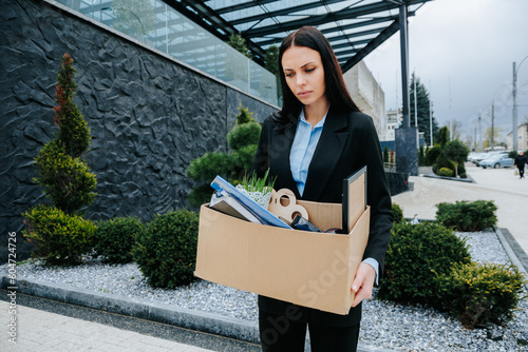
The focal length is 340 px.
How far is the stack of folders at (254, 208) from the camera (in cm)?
94.9
